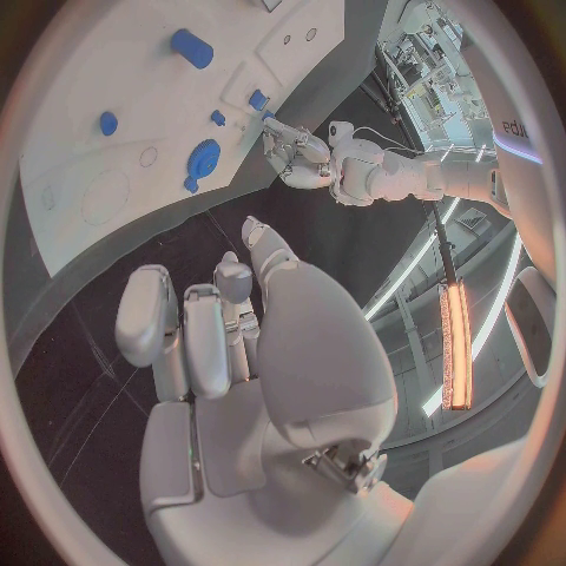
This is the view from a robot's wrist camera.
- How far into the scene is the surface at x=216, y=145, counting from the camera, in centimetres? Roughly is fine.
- 21 centimetres.
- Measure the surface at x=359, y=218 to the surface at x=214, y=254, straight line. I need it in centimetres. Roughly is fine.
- 100 centimetres.
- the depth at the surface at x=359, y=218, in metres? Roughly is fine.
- 1.03 metres.
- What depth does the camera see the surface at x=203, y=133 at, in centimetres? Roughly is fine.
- 18 centimetres.
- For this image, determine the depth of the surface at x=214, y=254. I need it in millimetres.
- 900 millimetres.
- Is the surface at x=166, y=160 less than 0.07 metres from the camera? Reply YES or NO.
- NO.
